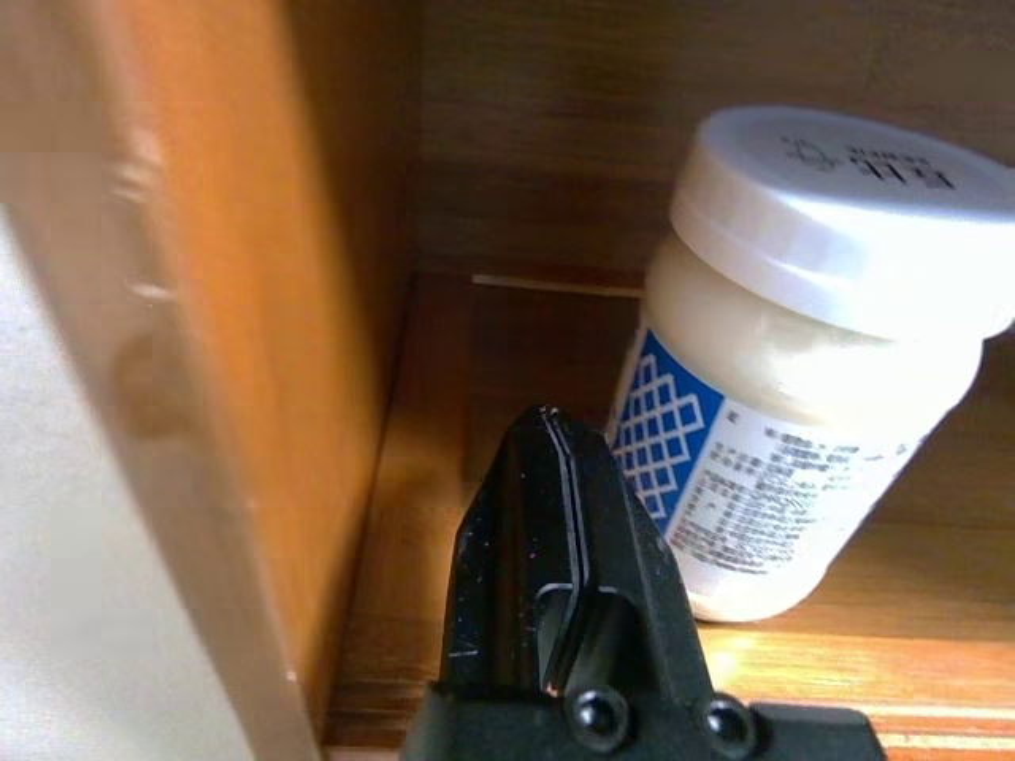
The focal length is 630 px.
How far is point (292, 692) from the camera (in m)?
0.086
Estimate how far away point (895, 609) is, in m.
0.133
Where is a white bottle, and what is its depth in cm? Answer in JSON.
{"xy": [827, 297], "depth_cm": 8.6}
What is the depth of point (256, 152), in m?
0.060
